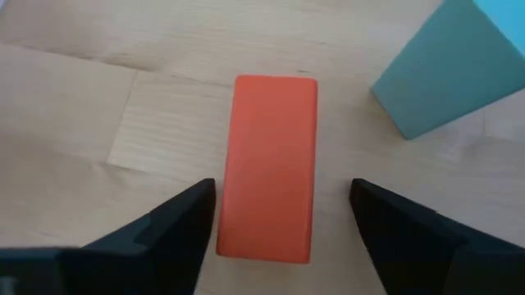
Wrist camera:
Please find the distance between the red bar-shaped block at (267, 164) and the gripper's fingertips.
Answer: 2.2 cm.
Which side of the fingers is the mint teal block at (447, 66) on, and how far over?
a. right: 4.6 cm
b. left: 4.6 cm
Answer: a
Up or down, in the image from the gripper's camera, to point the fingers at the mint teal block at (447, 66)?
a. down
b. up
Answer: b
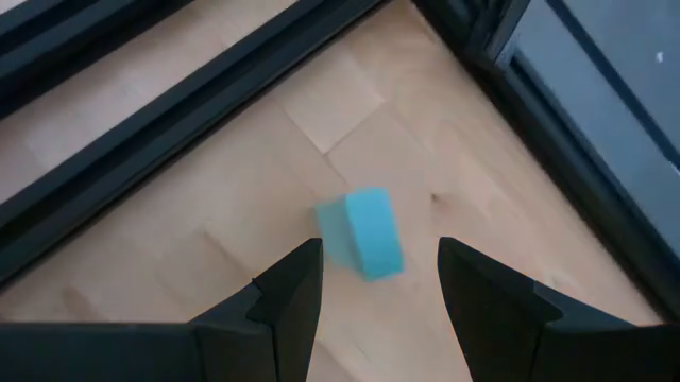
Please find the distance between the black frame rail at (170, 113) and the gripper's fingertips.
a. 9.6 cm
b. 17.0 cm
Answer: a
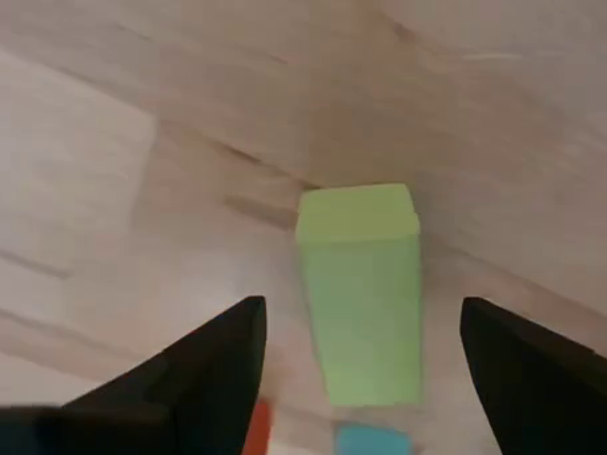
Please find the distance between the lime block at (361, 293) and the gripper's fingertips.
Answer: 0.5 cm.
